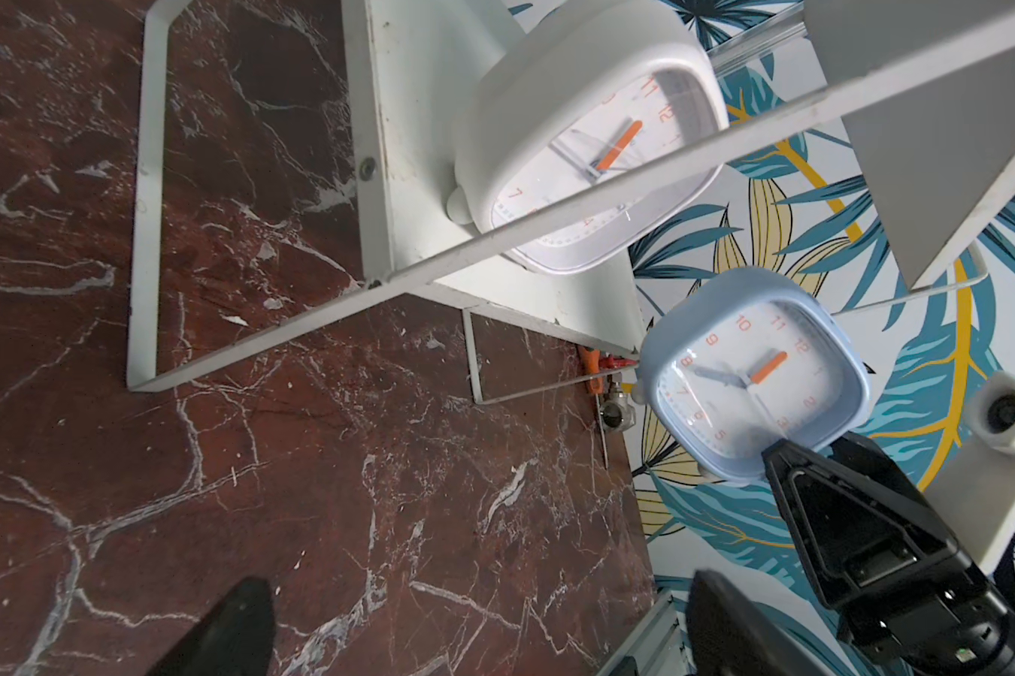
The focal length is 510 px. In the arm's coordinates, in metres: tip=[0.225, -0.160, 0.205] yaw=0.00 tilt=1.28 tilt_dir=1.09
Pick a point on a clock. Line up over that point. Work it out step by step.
Clock: at (749, 371)
Going straight down, the gripper lands at: (33, 615)
Offset right in the picture ≈ 0.178 m
Offset up in the picture ≈ 0.099 m
Picture right, in the arm's axes = (cos(yaw), sin(yaw)) = (cos(0.00), sin(0.00)) = (1.000, 0.000)
Picture up, in the arm's axes = (-sin(yaw), cos(yaw)) = (0.000, 1.000)
Move = offset right · picture right + offset up · picture up = 0.178 · (1.000, 0.000) + 0.099 · (0.000, 1.000) = (0.178, 0.099) m
Target = tip + move = (0.225, -0.160) + (0.178, 0.099) = (0.403, -0.061) m
Distance to move = √(0.178² + 0.099²) = 0.204 m
Lined up before the move (within 0.02 m)? 0.204 ≥ 0.02, so no
